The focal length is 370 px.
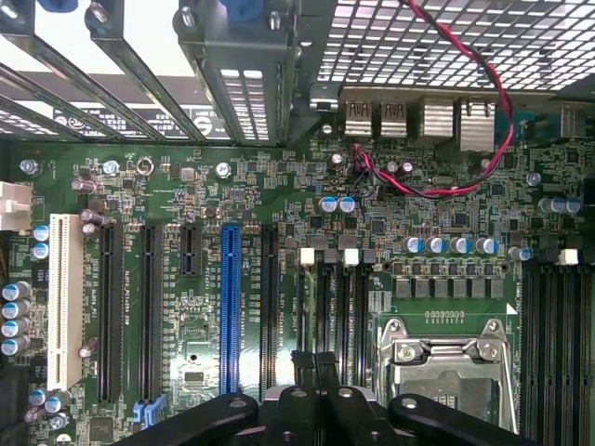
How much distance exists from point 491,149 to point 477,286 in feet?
0.24

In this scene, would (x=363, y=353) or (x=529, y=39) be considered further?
(x=363, y=353)

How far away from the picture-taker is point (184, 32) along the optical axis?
3.41 inches

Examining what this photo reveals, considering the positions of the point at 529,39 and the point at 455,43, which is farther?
the point at 529,39

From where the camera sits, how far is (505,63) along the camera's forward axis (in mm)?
139

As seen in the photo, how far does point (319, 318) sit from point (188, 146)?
11.5 centimetres

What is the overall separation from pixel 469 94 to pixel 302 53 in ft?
0.28

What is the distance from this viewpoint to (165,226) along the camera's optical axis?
193mm

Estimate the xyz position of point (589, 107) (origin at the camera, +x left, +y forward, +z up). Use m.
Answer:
(-0.145, 0.179, 0.059)

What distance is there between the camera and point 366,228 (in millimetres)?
199

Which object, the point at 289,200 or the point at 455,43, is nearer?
the point at 455,43

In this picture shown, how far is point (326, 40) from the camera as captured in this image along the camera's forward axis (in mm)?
124

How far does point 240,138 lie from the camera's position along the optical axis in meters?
0.18

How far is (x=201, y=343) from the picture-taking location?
0.19 m

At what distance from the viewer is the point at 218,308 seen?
194 millimetres

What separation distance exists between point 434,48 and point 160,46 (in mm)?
92

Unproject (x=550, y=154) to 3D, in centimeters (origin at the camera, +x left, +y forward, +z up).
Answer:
(-14.4, 20.5, 4.1)

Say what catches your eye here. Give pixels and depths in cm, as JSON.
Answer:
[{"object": "empty processor socket", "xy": [446, 362], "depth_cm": 19.4}]
